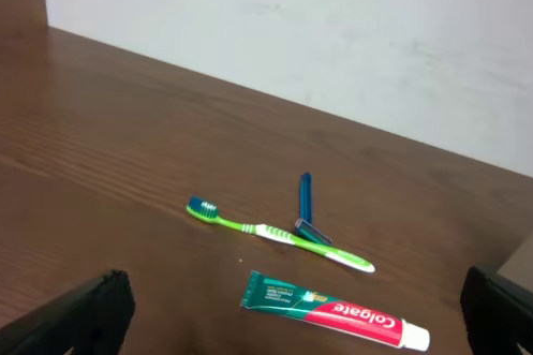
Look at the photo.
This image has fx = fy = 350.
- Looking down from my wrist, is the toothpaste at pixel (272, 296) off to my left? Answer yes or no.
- Yes.
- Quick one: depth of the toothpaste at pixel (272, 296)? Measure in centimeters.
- 26.8 cm.
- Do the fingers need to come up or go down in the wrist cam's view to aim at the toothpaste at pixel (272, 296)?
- Down.
